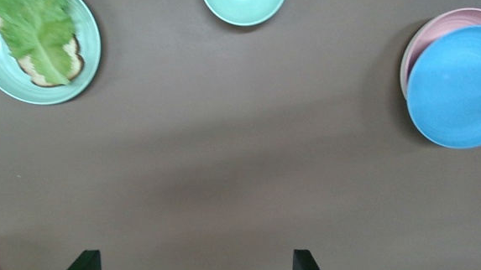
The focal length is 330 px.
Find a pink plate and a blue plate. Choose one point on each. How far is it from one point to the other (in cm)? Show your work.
Pink plate: at (461, 18), depth ≈ 54.0 cm
Blue plate: at (446, 84), depth ≈ 56.9 cm
Difference across the image ≈ 10.6 cm
Depth difference = 56.9 - 54.0 = 2.9 cm
Total distance = √(difference across the image² + depth difference²) = √(10.6² + 2.9²) = 11.0 cm
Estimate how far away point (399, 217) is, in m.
0.628
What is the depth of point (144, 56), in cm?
55.2
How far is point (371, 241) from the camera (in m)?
0.636
